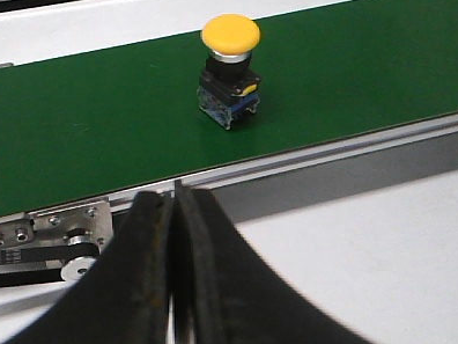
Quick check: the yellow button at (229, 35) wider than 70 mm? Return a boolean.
False
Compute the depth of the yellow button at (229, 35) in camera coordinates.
36.2 cm.
